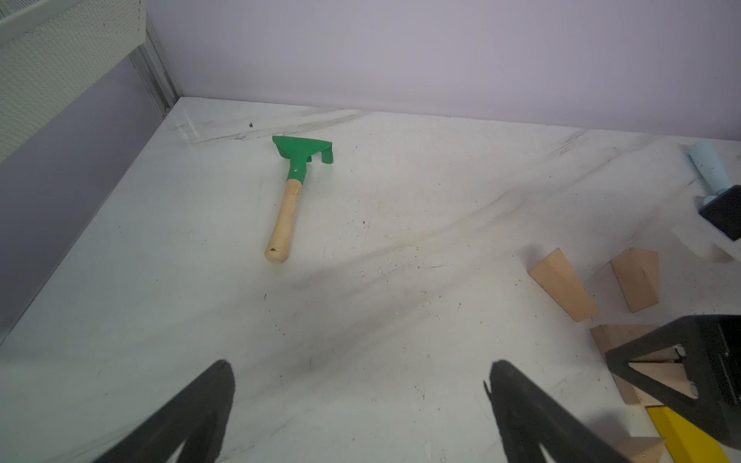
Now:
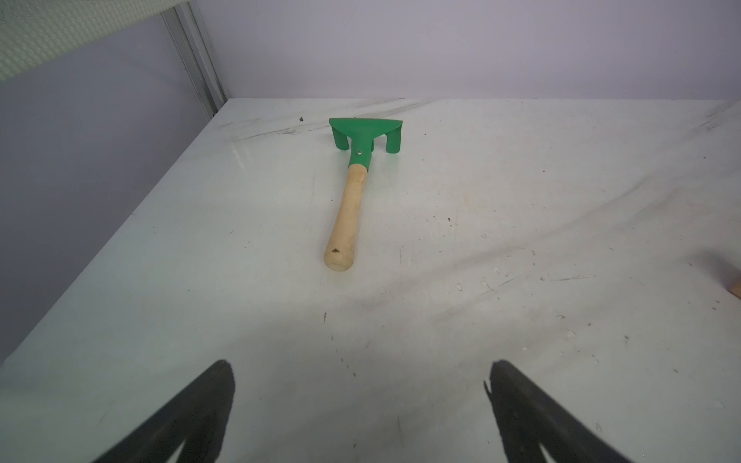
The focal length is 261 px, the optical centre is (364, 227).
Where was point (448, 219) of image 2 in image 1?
[363, 222]
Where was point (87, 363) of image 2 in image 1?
[79, 336]
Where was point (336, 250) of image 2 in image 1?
[273, 249]
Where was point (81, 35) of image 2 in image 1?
[66, 100]
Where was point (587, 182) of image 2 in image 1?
[468, 194]
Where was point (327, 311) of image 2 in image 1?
[266, 293]
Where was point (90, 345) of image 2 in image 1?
[79, 323]
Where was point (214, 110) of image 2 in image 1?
[166, 106]
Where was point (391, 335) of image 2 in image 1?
[311, 308]
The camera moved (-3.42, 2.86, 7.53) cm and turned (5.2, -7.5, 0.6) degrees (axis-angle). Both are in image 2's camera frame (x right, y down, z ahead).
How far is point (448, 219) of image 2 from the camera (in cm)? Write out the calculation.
In image 1: (363, 222)
Lens distortion: small
Without the rotation = (363, 222) rotated by (-5.2, 7.5, -0.6) degrees = (397, 246)
Disparity in x = 397 - 448 = -51 px
Pixels from centre = 397 - 364 = 33 px
Depth = (focal length * move right - pixels from centre * move ahead) / disparity = (261 * (-3.42) - 33 * 7.53) / (-51) = (-892.62 - 248.49) / (-51) = -1141.11 / (-51) = 22.4 cm
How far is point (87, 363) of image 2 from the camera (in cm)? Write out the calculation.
In image 1: (79, 336)
Lens distortion: small, but non-square pixels can throw off triangulation
Estimated depth: about 16.3 cm
